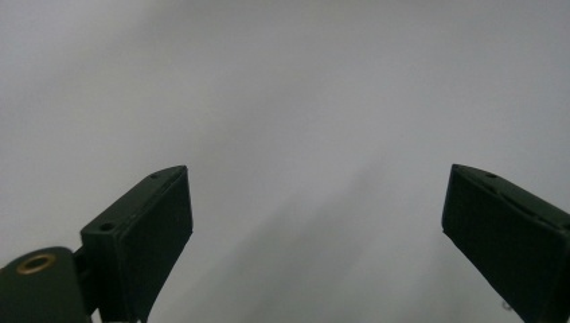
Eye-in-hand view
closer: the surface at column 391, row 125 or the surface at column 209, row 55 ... the surface at column 391, row 125
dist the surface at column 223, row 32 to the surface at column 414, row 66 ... 133 mm
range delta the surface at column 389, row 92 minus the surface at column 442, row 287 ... 51 mm
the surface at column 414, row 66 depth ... 178 mm
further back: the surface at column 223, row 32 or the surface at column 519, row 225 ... the surface at column 223, row 32
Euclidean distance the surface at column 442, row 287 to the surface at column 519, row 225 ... 65 mm
